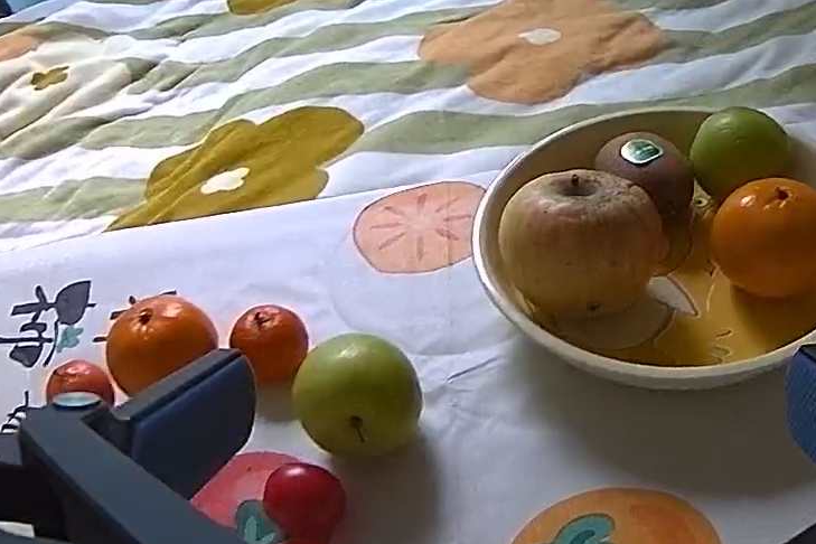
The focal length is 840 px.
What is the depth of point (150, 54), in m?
1.130
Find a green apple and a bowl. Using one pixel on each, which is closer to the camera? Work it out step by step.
Green apple: pixel (355, 393), depth ≈ 32.8 cm
Bowl: pixel (697, 331), depth ≈ 38.0 cm
Compare the depths: 32.8 < 38.0
Closer: green apple
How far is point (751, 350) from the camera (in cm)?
36.5
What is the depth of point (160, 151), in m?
0.935
